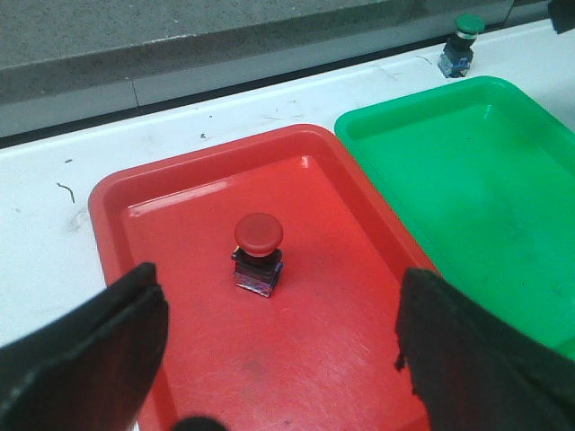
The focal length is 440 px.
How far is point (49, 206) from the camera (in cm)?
44.1
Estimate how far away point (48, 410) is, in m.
0.07
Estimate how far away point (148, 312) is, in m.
0.09
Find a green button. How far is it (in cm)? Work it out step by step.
Pixel: (468, 22)
Endpoints: (455, 24), (484, 24)
Apparent size = 484 - 455 = 29 px
Actual size ≈ 3.7 cm
Distance = focal length · actual size / apparent size = 440 · 3.7 / 29 = 56.1 cm
